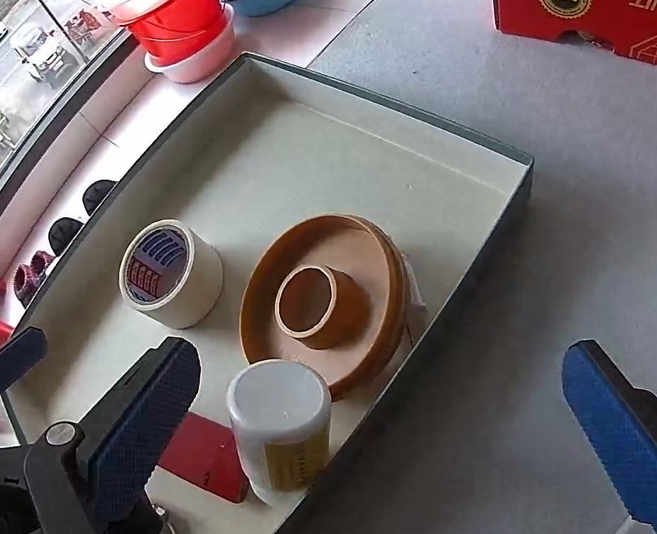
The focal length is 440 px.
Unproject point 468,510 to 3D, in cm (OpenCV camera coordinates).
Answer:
(5.5, 10.5, 15.8)

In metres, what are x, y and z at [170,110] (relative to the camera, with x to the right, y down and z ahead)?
(-0.497, -0.463, 1.222)

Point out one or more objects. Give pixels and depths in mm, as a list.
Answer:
- red flat case (204,455): 188 mm
- shallow grey tray (488,242): 167 mm
- large brown tape roll (328,309): 171 mm
- grey table (599,192): 192 mm

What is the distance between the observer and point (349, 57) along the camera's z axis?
284 millimetres

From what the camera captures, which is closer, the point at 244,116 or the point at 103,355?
the point at 103,355

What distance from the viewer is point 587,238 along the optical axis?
0.186 metres

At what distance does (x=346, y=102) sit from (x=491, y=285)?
0.130 metres

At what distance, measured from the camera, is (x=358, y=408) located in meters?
0.187

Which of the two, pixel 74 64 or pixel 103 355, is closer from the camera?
pixel 103 355

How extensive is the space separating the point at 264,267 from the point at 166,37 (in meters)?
1.180

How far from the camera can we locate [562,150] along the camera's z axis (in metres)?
0.207

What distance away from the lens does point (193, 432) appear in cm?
19.3

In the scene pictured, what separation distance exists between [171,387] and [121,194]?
0.195 m

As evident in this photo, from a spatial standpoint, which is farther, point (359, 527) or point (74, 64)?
point (74, 64)

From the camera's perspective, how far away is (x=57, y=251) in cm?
82.4

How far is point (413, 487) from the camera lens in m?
0.170

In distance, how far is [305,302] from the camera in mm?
191

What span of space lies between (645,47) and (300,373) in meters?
0.279
